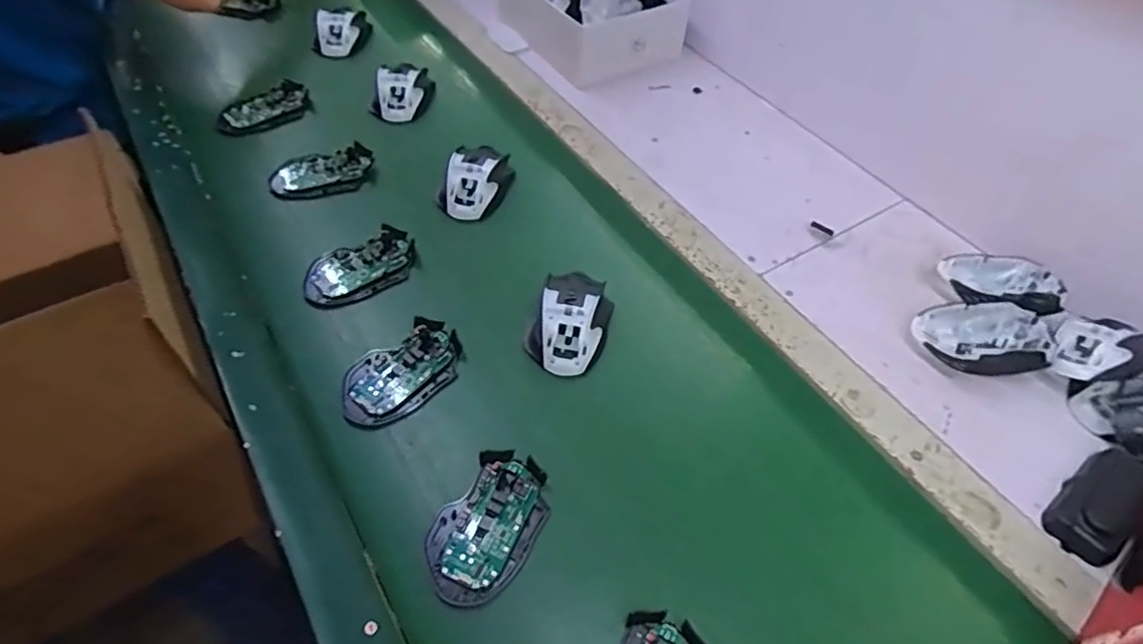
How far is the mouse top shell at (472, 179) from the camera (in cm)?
71.0
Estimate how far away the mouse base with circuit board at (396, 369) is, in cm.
55.0
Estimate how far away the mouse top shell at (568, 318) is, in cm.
58.7
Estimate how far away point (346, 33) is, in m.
0.904
